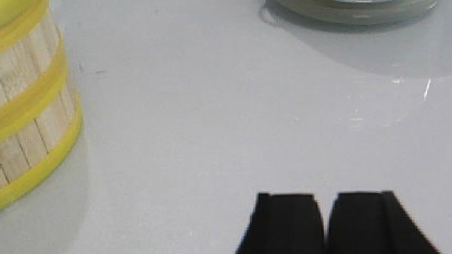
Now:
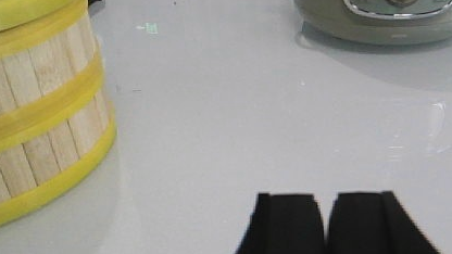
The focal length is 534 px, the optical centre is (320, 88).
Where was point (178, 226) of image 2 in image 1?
[148, 222]
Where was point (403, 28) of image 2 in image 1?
[365, 10]
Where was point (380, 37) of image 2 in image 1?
[343, 18]
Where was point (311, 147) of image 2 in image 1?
[273, 137]
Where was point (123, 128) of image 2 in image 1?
[89, 115]
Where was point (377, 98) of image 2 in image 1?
[338, 83]
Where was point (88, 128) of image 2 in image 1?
[55, 123]
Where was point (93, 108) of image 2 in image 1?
[59, 103]
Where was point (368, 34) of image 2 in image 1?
[331, 15]
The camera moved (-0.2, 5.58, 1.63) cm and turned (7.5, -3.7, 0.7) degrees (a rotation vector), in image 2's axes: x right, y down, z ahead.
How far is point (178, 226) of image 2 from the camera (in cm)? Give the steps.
Match in image 1: (148, 222)
Lens distortion: small
Without the rotation = (148, 222) rotated by (-7.5, 3.7, -0.7) degrees = (181, 298)
Disparity in y = 298 - 226 = 72 px
Pixels from centre = 298 - 88 = 210 px
Depth = (focal length · move down - pixels from centre · move ahead) / disparity = (534 · 5.58 - 210 · 1.63) / 72 = (2979.72 - 342.3) / 72 = 2637.42 / 72 = 36.6 cm
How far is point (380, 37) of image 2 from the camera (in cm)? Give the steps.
Match in image 1: (343, 18)
Lens distortion: small
Without the rotation = (343, 18) rotated by (-7.5, 3.7, -0.7) degrees = (377, 88)
Disparity in y = 88 - 37 = 51 px
Pixels from centre = 88 - 88 = 0 px
Depth = (focal length · move down - pixels from centre · move ahead) / disparity = (534 · 5.58 - 0 · 1.63) / 51 = (2979.72 - 0) / 51 = 2979.72 / 51 = 58.4 cm
